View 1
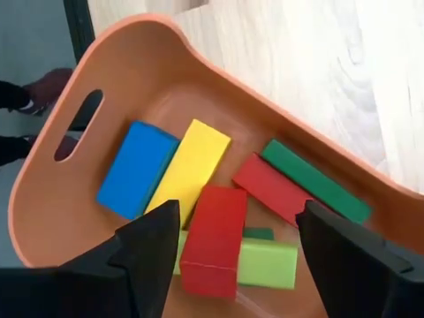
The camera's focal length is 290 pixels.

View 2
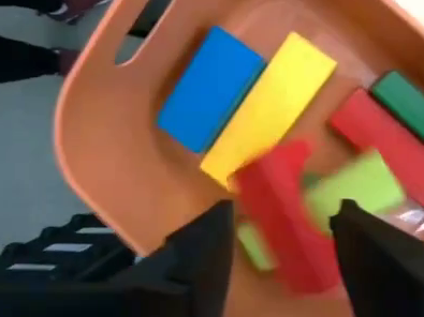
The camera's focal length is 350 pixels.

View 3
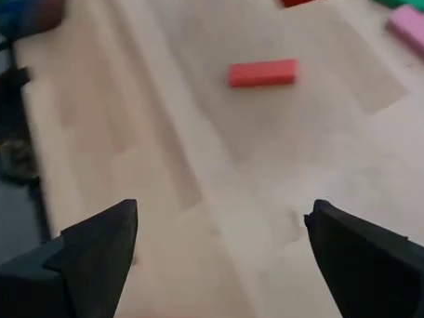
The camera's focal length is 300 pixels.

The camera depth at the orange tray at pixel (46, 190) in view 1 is 6.4 inches.
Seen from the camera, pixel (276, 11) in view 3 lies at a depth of 15.0 inches.
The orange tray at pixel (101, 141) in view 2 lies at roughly 6.7 inches from the camera.
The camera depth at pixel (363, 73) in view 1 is 7.4 inches.
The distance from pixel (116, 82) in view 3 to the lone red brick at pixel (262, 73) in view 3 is 7.7 inches.
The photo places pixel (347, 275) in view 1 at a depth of 2.9 inches.
